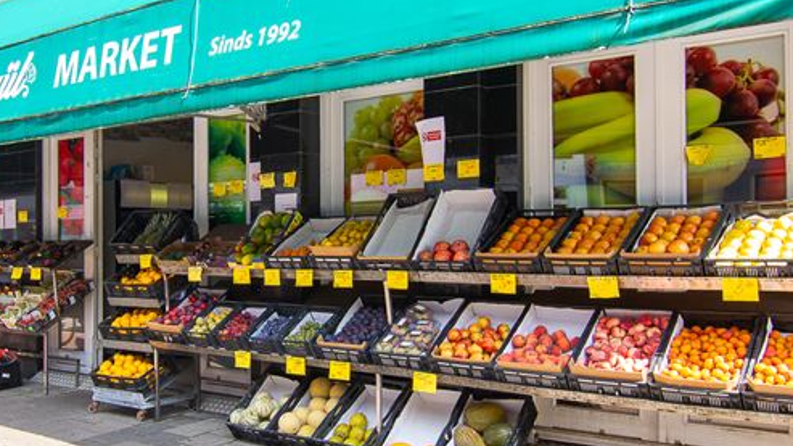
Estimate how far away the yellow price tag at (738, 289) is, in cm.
486.5
